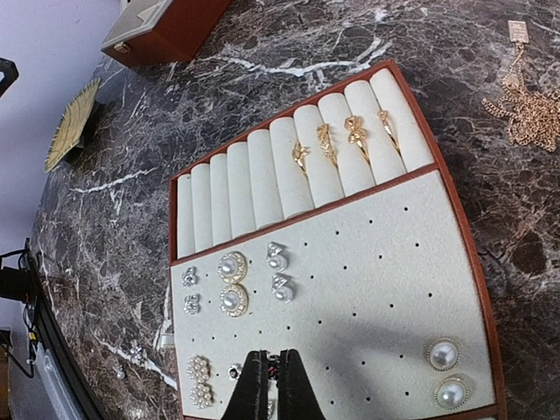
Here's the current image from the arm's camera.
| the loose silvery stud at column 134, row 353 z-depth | 20.2 centimetres |
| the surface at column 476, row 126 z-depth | 11.4 centimetres |
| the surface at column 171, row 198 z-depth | 18.9 centimetres |
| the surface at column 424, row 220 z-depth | 9.9 centimetres |
